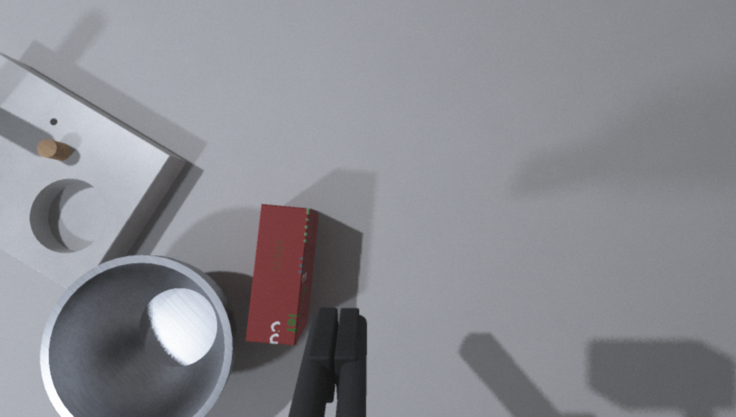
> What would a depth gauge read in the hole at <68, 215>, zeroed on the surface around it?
Approximately 0.010 m.
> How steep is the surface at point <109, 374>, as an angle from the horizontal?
Approximately 53 degrees.
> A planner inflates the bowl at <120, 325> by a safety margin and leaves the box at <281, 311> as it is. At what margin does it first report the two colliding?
Approximately 0.006 m.
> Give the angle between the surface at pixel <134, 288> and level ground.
Approximately 48 degrees.
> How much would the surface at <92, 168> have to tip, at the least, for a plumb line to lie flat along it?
Approximately 90 degrees.
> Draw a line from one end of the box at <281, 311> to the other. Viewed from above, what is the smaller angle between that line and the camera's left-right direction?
Approximately 85 degrees.
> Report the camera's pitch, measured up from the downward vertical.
Approximately 4 degrees.
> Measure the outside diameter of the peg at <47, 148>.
Approximately 0.011 m.
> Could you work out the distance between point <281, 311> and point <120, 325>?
Approximately 0.107 m.
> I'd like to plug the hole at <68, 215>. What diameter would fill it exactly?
Approximately 0.045 m.
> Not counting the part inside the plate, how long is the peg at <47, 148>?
Approximately 0.008 m.
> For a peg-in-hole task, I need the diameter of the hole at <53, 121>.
Approximately 0.005 m.
